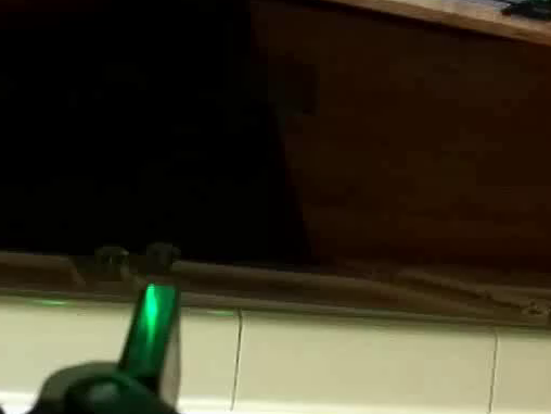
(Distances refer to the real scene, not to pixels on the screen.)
line length pixel (156,321) to pixel (354,59): 1.37 meters
camera proximity pixel (374,410) vs pixel (156,321): pixel (156,321)
real distance pixel (374,410) to pixel (450,74): 1.17 meters
depth to pixel (59,291): 0.41 meters
range to pixel (450,52): 1.52 meters
estimated depth of pixel (450,74): 1.52 meters
